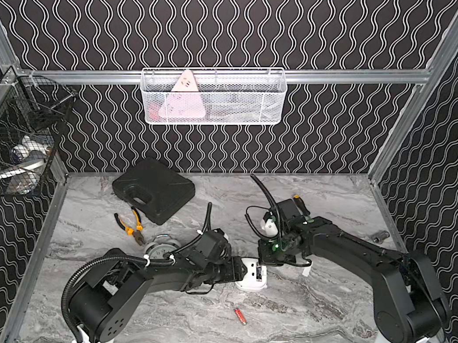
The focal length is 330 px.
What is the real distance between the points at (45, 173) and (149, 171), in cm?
47.4
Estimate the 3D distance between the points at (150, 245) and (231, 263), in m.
0.259
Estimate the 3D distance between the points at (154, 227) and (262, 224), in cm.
36.5
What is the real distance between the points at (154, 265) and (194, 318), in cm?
35.6
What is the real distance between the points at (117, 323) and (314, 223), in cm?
44.9
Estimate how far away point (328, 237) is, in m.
0.638
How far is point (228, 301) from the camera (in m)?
0.924
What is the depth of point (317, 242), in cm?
65.1
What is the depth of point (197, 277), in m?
0.724
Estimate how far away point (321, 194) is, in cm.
117.5
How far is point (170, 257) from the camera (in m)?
0.659
